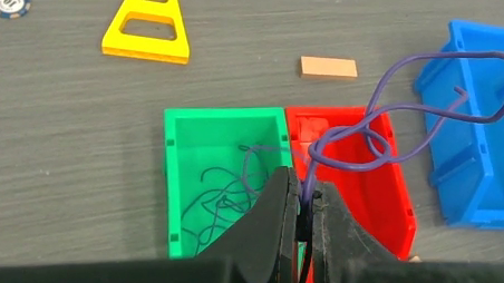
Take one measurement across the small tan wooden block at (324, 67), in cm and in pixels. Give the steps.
True span: about 7.4 cm
Endpoints: (301, 66), (355, 69)
Span in pixels = sqrt((355 - 301)^2 + (69 - 66)^2) = 54 px
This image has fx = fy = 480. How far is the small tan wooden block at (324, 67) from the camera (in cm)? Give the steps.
Distance from the camera = focal length * true span / span in pixels = 480 * 7.4 / 54 = 65.8 cm
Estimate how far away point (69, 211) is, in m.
0.469
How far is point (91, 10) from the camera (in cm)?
56.5
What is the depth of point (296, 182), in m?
0.136
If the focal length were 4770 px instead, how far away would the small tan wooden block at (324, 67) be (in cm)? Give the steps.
Distance from the camera = focal length * true span / span in pixels = 4770 * 7.4 / 54 = 653.7 cm
